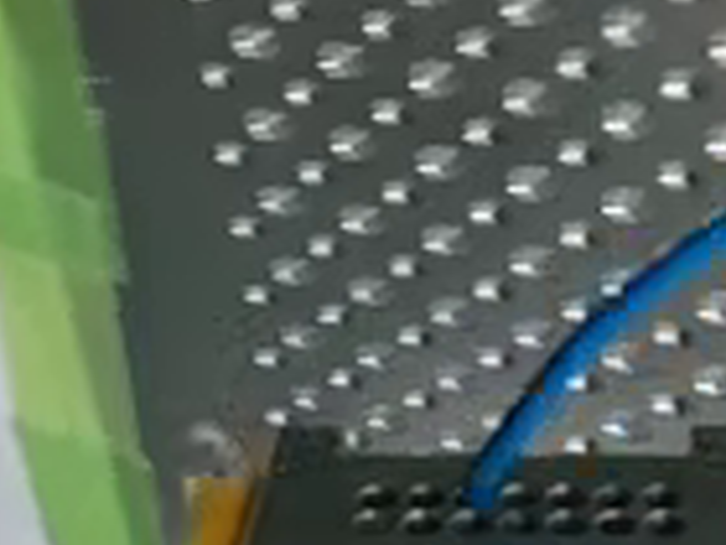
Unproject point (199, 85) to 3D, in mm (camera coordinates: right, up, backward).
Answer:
(-34, 39, -336)

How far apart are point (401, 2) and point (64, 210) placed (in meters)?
0.121

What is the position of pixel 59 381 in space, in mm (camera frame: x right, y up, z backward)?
(-81, -29, -428)

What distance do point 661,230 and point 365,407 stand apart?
0.102 meters

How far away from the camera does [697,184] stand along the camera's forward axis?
29.2cm

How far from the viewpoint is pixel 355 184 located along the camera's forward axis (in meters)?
0.332

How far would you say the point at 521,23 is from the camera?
28.7 centimetres

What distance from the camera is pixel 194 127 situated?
0.343 metres

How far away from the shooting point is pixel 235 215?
355mm

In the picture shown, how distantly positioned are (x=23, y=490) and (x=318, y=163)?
187 millimetres

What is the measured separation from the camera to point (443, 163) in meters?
0.321

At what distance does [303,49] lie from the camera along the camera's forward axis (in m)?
0.315

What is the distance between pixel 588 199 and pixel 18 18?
13.3cm

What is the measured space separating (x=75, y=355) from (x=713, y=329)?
0.591ft

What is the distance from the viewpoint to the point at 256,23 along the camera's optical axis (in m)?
0.318

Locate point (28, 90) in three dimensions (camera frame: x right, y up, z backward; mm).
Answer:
(-75, 41, -361)

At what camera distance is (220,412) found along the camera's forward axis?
1.327 feet
